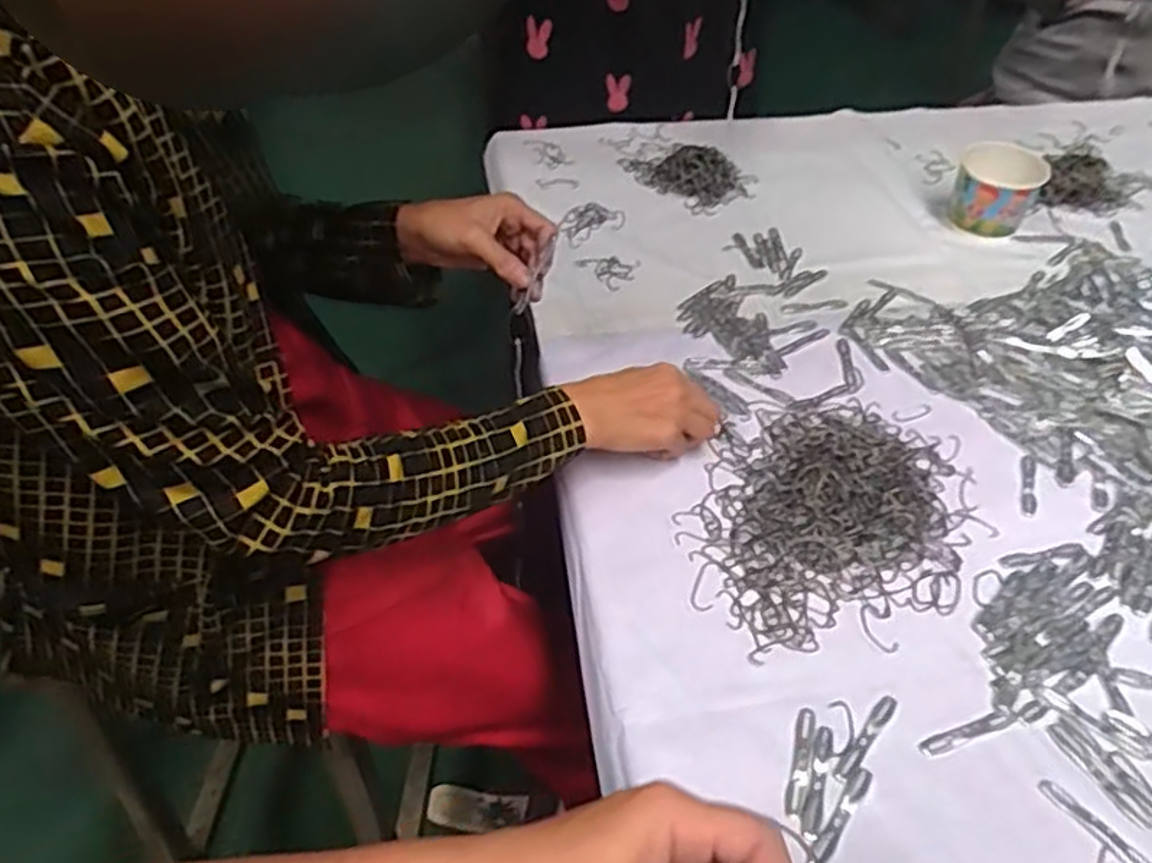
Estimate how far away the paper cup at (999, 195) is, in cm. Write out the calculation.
Edge pixels: (955, 178), (1050, 178)
True span ~ 10.6 cm
Span in the image = 1050 - 955 = 95 px
Focal length ~ 840 px
Depth = focal length * true span / span in the image = 840 * 10.6 / 95 = 93.7 cm
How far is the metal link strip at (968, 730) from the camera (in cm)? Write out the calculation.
Edge pixels: (922, 752), (1014, 714)
True span ~ 6.2 cm
Span in the image = sqrt((1014 - 922)**2 + (752 - 714)**2) = 100 px
Depth = focal length * true span / span in the image = 840 * 6.2 / 100 = 52.1 cm
